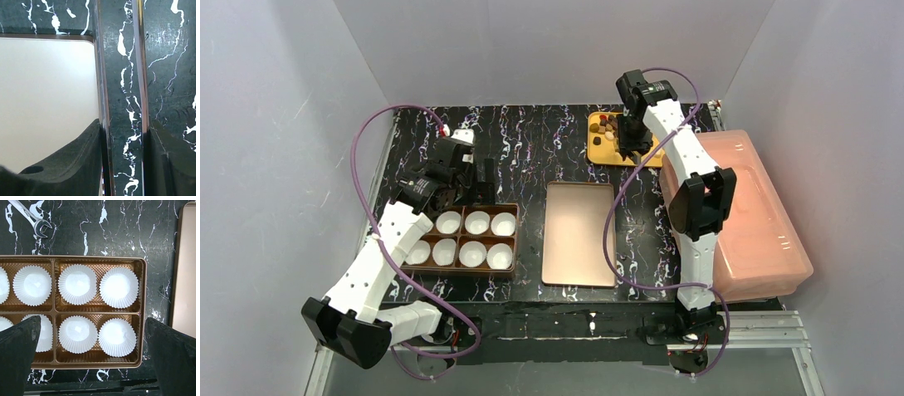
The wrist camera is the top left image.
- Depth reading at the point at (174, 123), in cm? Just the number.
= 33.0
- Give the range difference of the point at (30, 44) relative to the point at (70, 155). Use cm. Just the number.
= 19.0
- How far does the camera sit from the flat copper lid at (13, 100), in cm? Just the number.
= 32.6
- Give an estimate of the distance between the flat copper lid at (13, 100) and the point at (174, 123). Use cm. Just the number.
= 21.4
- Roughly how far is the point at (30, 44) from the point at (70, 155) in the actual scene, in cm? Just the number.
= 21.7
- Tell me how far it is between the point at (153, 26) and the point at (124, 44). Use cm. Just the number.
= 3.8
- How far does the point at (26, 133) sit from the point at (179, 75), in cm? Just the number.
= 22.3
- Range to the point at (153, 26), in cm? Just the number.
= 25.8
